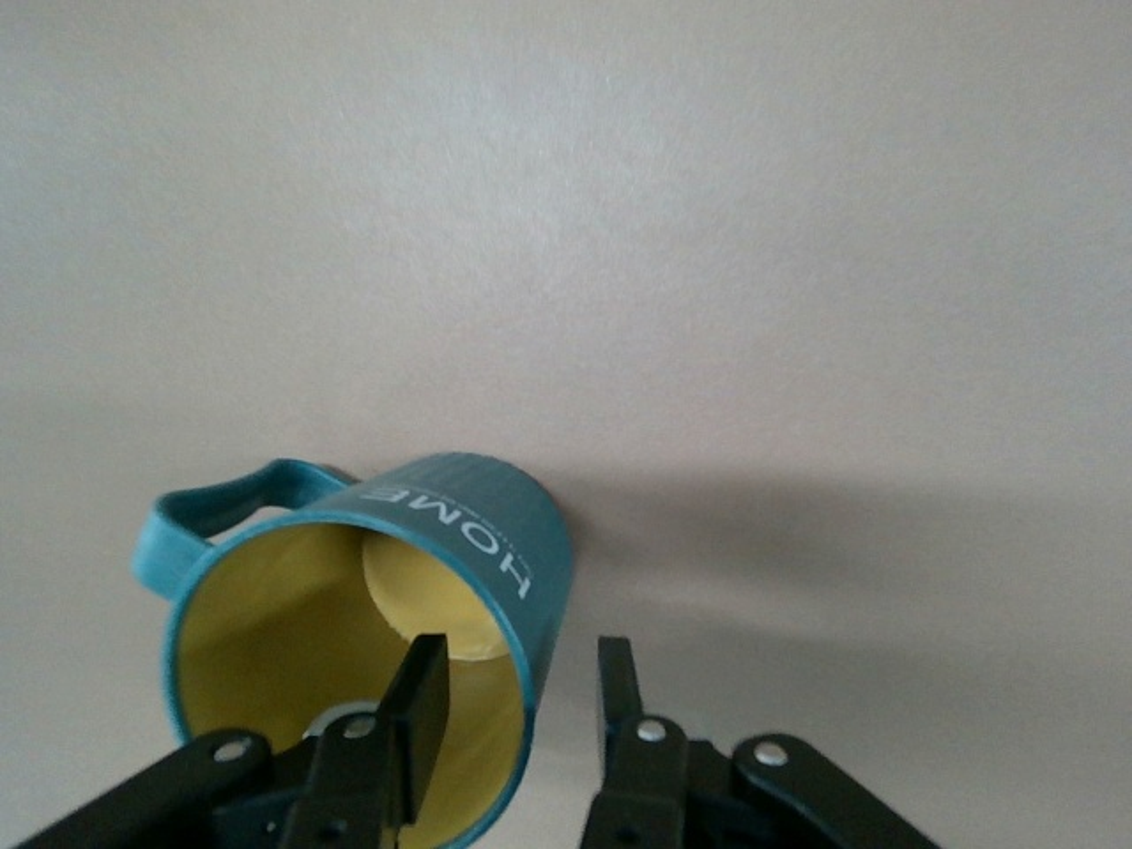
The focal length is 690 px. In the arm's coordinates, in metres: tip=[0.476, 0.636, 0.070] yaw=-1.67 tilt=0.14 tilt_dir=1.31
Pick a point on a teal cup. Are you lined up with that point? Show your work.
Teal cup: at (478, 549)
Spot straight below the gripper: (525, 676)
Offset right in the image: about -0.008 m
Offset up in the image: about 0.033 m
Image right, in the arm's axes = (cos(yaw), sin(yaw)) = (cos(-1.67), sin(-1.67)) = (-0.099, -0.995)
Image up, in the arm's axes = (-sin(yaw), cos(yaw)) = (0.995, -0.099)
Move = offset right * image right + offset up * image up = -0.008 * (-0.099, -0.995) + 0.033 * (0.995, -0.099) = (0.034, 0.005) m
Goal = tip + move = (0.476, 0.636) + (0.034, 0.005) = (0.510, 0.641) m
Distance to move = sqrt(0.034^2 + 0.005^2) = 0.034 m
Lined up (within 0.02 m)? 0.034 >= 0.02, so no
